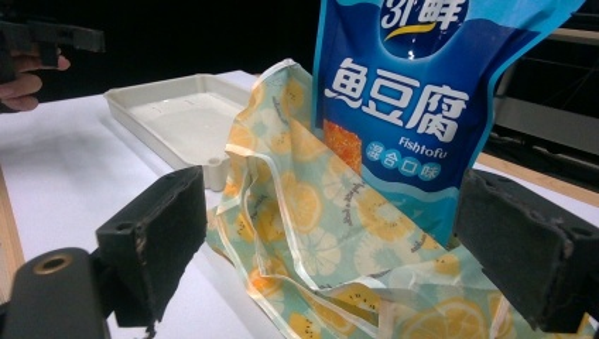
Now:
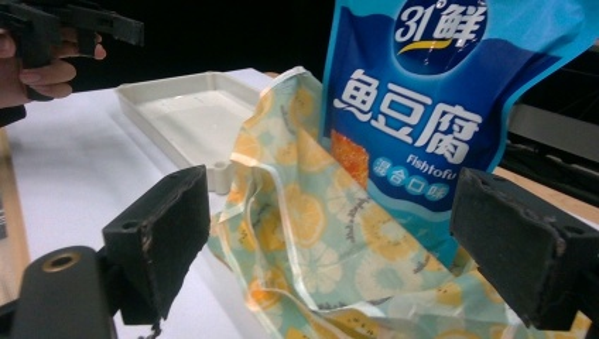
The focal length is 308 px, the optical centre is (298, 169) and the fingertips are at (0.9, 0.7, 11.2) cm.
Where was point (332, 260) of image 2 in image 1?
[331, 244]
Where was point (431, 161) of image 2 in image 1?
[422, 141]
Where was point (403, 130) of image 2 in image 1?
[393, 114]
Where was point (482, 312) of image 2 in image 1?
[479, 281]
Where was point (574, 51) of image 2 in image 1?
[551, 26]
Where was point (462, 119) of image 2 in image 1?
[449, 98]
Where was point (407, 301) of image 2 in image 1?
[407, 272]
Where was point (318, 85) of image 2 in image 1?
[308, 77]
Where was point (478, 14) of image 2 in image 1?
out of view
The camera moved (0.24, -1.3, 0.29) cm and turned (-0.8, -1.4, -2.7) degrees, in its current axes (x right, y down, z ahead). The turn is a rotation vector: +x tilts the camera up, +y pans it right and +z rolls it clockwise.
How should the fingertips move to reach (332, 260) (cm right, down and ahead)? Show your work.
Same point in image 1: (331, 244)
Lens distortion: small
Without the rotation = (331, 244) rotated by (0.8, 1.4, 2.7) degrees = (335, 241)
Shift in y = 241 − 260 = -19 px
Pixels from centre = 241 − 169 = 72 px
Depth = (focal length × move down − pixels from centre × move ahead) ÷ shift = (308 × (-1.3) − 72 × 0.29) ÷ (-19) = (-400.4 − 20.88) ÷ (-19) = -421.28 ÷ (-19) = 22.2 cm
Right of the camera = (x − centre x) × depth ÷ focal length = (332 − 298) × 22.2 ÷ 308 = 2.5 cm
Down from the camera = (y − centre y) × depth ÷ focal length = (260 − 169) × 22.2 ÷ 308 = 6.6 cm
From the fingertips = (right, down, depth) − fingertips = (2.5, 6.6, 22.2) − (0.9, 0.7, 11.2) = (1.6, 5.9, 11.0) cm
Between the fingers? no
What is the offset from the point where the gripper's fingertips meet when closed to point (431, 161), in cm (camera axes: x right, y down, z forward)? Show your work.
Same point in image 1: (422, 141)
Lens distortion: small
Without the rotation = (422, 141) rotated by (0.8, 1.4, 2.7) degrees = (432, 142)
Shift in y = 142 − 161 = -19 px
Pixels from centre = 142 − 169 = -27 px
Depth = (focal length × move down − pixels from centre × move ahead) ÷ shift = (308 × (-1.3) − (-27) × 0.29) ÷ (-19) = (-400.4 − (-7.83)) ÷ (-19) = -392.57 ÷ (-19) = 20.7 cm
Right of the camera = (x − centre x) × depth ÷ focal length = (431 − 298) × 20.7 ÷ 308 = 8.9 cm
Down from the camera = (y − centre y) × depth ÷ focal length = (161 − 169) × 20.7 ÷ 308 = -0.5 cm
From the fingertips = (right, down, depth) − fingertips = (8.9, -0.5, 20.7) − (0.9, 0.7, 11.2) = (8.0, -1.2, 9.5) cm
Between the fingers? no
